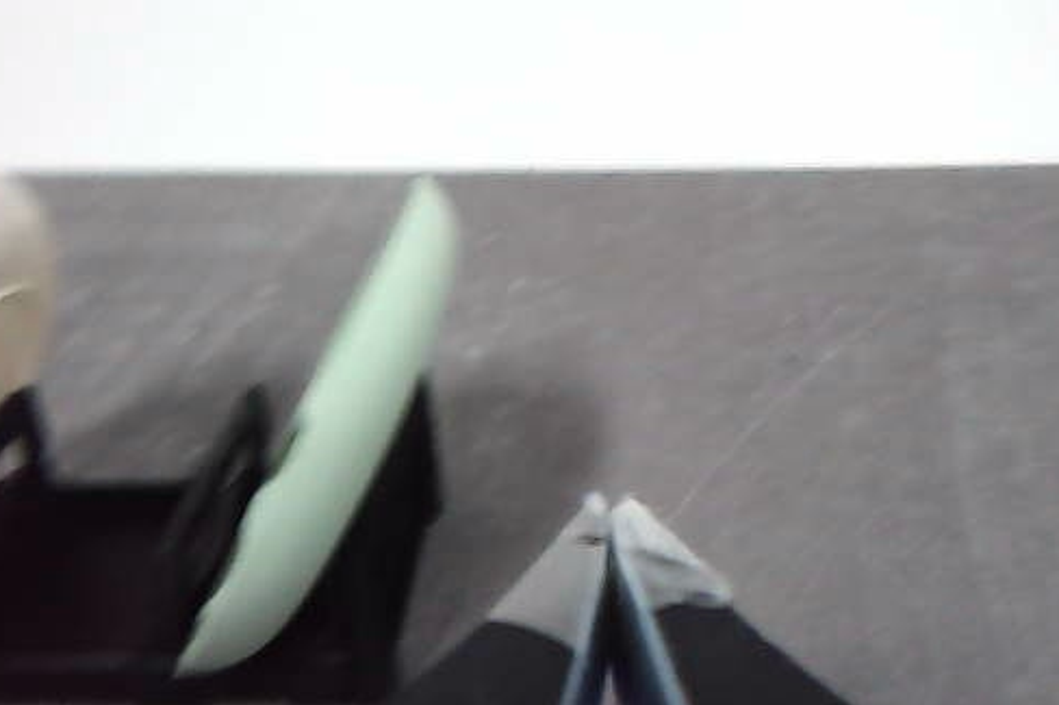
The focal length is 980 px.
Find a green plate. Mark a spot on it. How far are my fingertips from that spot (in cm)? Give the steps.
Where the fingertips would meet: at (611, 530), depth ≈ 13.4 cm
Green plate: at (324, 454), depth ≈ 28.4 cm
Forward = object depth − fingertip depth = 28.4 − 13.4 = 15.0 cm
Right of the fingertips ≈ -8.3 cm
Down from the fingertips ≈ 0.7 cm
Distance = √(forward² + right² + down²) = √(15.0² + (-8.3)² + 0.7²) = 17.2 cm
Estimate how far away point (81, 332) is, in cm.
61.0
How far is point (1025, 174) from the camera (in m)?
0.79
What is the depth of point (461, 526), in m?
0.46
